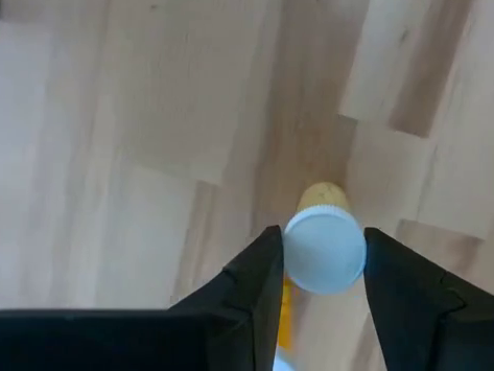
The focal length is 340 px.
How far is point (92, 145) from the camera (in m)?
0.152
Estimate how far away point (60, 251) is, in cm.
16.1
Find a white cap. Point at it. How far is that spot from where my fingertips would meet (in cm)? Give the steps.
Where the fingertips would meet: at (329, 245), depth ≈ 11.0 cm
White cap: at (324, 239), depth ≈ 9.8 cm
Ahead = object depth - fingertip depth = 9.8 - 11.0 = -1.2 cm
Right of the fingertips ≈ -0.2 cm
Down from the fingertips ≈ -0.3 cm
Distance = √(ahead² + right² + down²) = √((-1.2)² + (-0.2)² + (-0.3)²) = 1.3 cm
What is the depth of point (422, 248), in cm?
16.3
